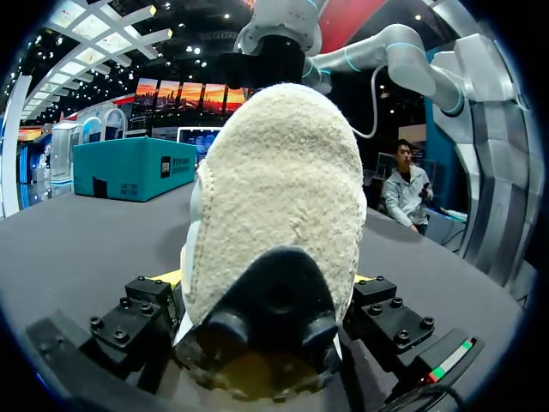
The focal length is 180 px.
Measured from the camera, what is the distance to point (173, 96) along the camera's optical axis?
13.630ft

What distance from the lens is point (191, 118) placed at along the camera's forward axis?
4503 mm

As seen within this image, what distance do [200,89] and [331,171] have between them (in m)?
5.829

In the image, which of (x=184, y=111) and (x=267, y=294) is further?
(x=184, y=111)

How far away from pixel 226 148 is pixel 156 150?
393 millimetres

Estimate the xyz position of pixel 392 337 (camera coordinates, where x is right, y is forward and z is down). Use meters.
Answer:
(0.040, 0.037, 0.043)

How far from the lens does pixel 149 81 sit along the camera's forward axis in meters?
3.707

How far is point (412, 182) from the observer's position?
4.233 feet

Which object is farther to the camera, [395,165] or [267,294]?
[395,165]

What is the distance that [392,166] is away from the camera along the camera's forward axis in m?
1.969

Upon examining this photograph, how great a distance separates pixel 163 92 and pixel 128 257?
603.2cm

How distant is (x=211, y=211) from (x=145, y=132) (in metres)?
5.968

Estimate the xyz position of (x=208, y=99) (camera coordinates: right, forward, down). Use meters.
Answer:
(-1.759, 4.472, -3.093)

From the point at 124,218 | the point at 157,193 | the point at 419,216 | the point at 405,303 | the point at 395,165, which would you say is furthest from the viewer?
the point at 395,165

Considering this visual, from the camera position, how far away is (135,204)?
30.3cm

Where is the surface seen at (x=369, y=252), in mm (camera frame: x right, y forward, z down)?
(136, 214, 64)

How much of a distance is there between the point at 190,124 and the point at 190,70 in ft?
5.899

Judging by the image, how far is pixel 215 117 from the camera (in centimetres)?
466.6

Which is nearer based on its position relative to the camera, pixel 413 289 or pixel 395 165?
pixel 413 289

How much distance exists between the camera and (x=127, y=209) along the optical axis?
26.6 cm

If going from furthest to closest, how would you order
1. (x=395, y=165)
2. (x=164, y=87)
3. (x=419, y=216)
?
(x=164, y=87), (x=395, y=165), (x=419, y=216)

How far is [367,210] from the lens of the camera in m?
0.467

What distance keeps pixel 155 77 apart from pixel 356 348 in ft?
21.177
